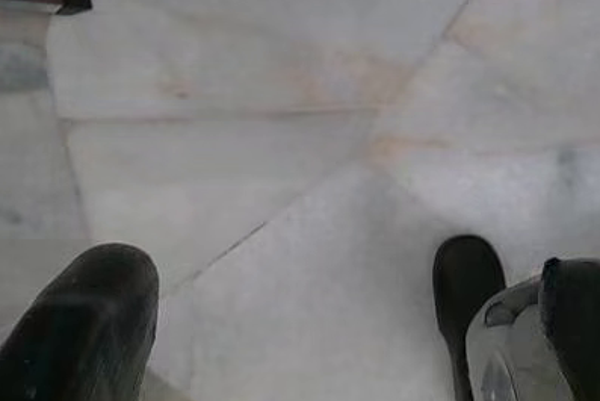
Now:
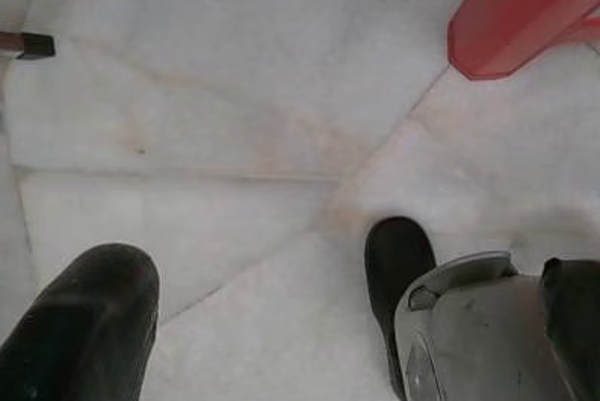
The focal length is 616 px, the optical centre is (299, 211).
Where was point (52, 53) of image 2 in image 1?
[89, 6]
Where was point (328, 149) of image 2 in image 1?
[365, 76]
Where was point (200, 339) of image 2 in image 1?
[249, 276]
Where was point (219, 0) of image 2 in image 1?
out of view
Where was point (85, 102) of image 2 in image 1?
[123, 51]
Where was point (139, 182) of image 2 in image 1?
[180, 125]
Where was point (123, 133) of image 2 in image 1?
[161, 79]
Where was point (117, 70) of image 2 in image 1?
[152, 17]
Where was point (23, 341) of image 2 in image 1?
on the gripper
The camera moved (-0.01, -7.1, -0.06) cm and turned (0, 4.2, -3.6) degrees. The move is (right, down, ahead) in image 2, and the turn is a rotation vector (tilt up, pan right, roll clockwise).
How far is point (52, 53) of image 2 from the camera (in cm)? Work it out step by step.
Match in image 1: (89, 6)
Lens distortion: small
With the camera's turn undone = (89, 6) rotated by (0, -4.2, 3.6) degrees = (51, -14)
Shift in y = -14 − 53 = -67 px
Pixels from centre = -14 − 211 = -225 px
Depth = (focal length × move down − pixels from centre × move ahead) ÷ shift = (616 × (-7.1) − (-225) × (-0.06)) ÷ (-67) = (-4373.6 − 13.5) ÷ (-67) = -4387.1 ÷ (-67) = 65.5 cm
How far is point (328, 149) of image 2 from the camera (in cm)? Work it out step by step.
Match in image 1: (365, 76)
Lens distortion: small
With the camera's turn undone = (365, 76) rotated by (0, -4.2, 3.6) degrees = (328, 80)
Shift in y = 80 − 149 = -69 px
Pixels from centre = 80 − 211 = -131 px
Depth = (focal length × move down − pixels from centre × move ahead) ÷ shift = (616 × (-7.1) − (-131) × (-0.06)) ÷ (-69) = (-4373.6 − 7.86) ÷ (-69) = -4381.46 ÷ (-69) = 63.5 cm
